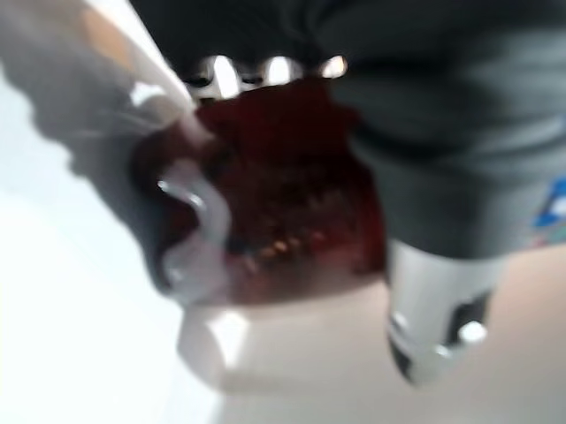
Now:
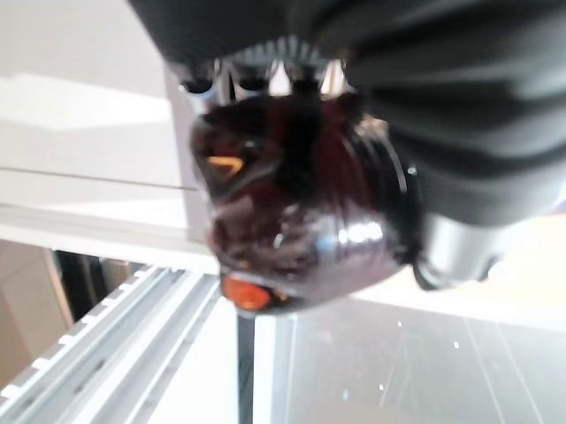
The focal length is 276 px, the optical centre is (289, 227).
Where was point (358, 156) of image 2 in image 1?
moved
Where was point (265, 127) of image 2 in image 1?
moved
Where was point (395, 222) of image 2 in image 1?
moved
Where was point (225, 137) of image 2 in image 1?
moved
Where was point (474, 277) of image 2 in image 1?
on the gripper
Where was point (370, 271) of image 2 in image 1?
moved
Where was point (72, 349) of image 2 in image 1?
out of view
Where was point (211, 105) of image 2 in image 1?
on the gripper
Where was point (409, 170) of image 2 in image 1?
moved
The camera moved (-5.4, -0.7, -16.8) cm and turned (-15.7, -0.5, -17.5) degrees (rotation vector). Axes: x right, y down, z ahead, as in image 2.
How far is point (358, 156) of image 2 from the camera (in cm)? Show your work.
Match in image 1: it moved, so can't triangulate
Depth by eye ≈ 8.1 cm
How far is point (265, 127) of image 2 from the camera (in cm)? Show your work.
Match in image 1: it moved, so can't triangulate
Depth by eye ≈ 8.4 cm
